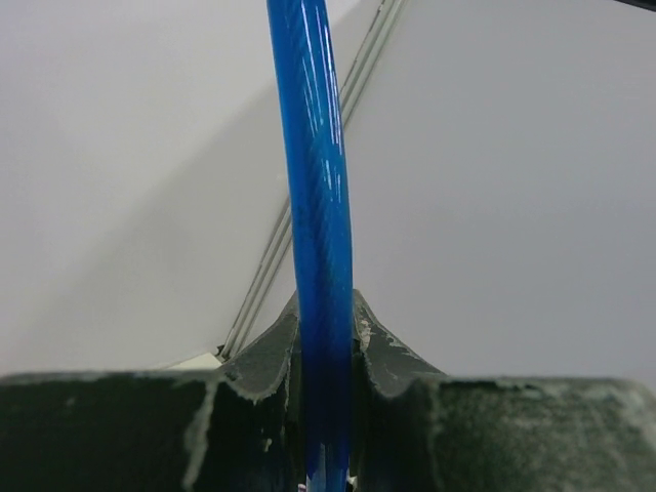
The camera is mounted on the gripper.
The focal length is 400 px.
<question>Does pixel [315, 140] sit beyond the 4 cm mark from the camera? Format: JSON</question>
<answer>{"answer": true}</answer>
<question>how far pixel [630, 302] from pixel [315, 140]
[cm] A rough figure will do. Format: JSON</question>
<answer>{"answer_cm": 68}</answer>
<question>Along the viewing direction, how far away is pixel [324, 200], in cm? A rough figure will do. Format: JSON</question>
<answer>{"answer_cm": 8}</answer>
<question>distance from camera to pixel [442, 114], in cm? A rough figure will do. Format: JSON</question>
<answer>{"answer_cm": 70}</answer>
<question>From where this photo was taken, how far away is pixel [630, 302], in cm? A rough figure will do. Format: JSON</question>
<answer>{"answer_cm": 59}</answer>
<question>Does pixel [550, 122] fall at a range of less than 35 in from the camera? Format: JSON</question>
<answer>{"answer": true}</answer>
